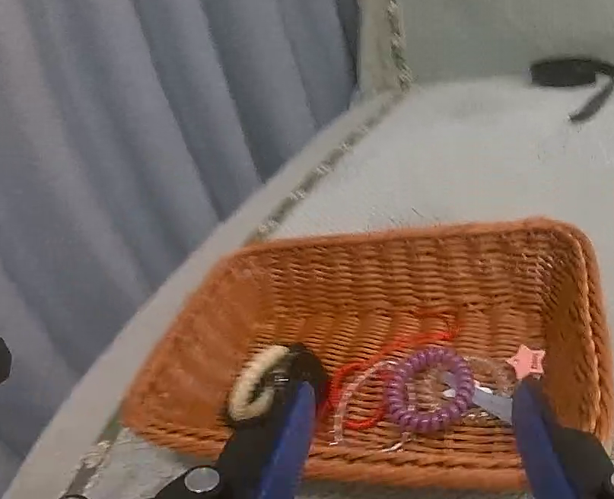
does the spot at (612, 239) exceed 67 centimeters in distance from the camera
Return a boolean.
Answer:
false
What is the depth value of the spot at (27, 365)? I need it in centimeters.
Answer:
49.8 centimeters
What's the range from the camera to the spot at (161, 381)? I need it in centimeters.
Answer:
31.1 centimeters
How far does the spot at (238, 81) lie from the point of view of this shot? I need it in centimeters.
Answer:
83.5 centimeters
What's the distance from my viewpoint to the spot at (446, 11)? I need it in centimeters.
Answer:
94.9 centimeters
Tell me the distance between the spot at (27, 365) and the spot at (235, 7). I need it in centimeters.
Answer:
67.4 centimeters
